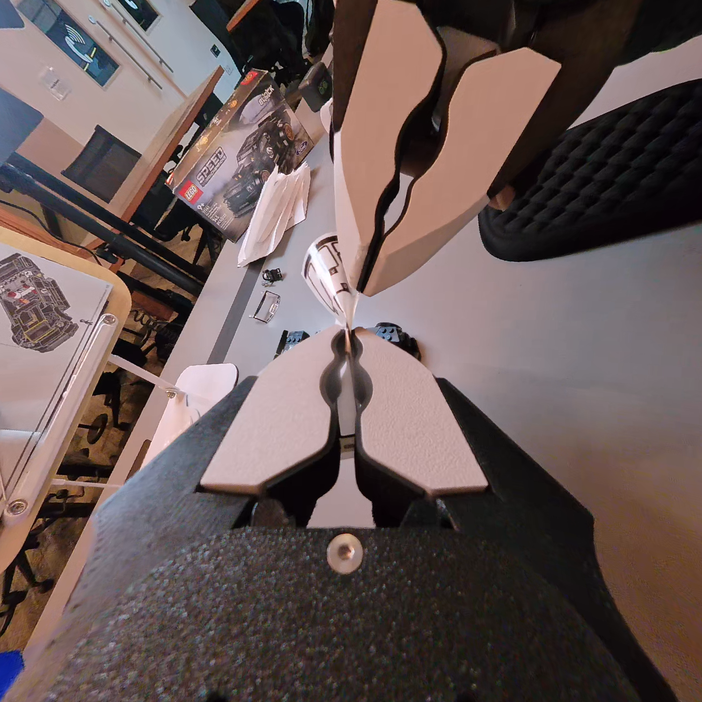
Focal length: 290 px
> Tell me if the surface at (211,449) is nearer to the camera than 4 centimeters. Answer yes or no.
No.
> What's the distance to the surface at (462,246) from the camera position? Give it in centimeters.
30.6 centimeters.
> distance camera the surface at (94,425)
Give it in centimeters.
240.7 centimeters.
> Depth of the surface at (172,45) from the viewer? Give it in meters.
4.251 meters.
